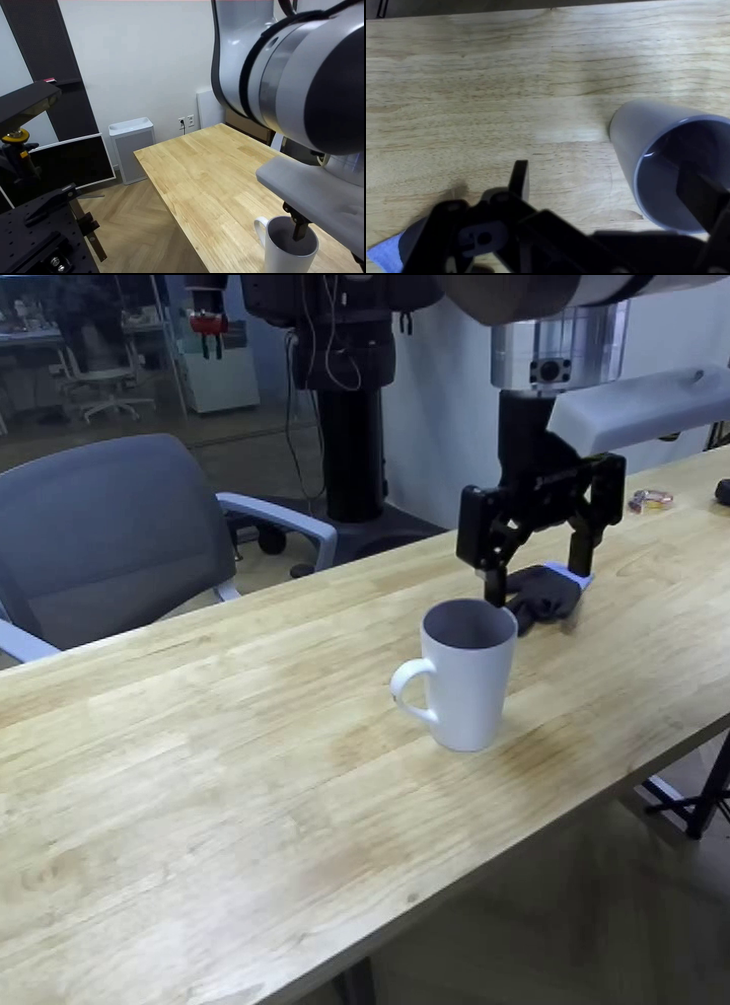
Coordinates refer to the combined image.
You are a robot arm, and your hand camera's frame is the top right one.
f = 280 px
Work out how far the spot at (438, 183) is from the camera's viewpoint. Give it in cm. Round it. Approximately 33 centimeters
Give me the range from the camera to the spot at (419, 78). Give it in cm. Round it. Approximately 29 centimeters
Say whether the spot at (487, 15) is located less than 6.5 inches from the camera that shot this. No
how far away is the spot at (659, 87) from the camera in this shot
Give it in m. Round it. Approximately 0.29 meters
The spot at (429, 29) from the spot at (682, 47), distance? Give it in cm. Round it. Approximately 25 centimeters
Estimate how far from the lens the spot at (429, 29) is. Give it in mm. Approximately 280 millimeters
